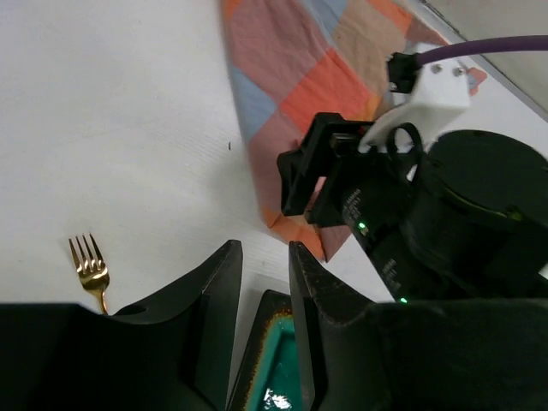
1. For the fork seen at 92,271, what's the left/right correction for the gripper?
That's 6.5 in left.
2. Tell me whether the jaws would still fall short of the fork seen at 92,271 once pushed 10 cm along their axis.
No.
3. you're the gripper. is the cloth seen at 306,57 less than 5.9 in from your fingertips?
No.
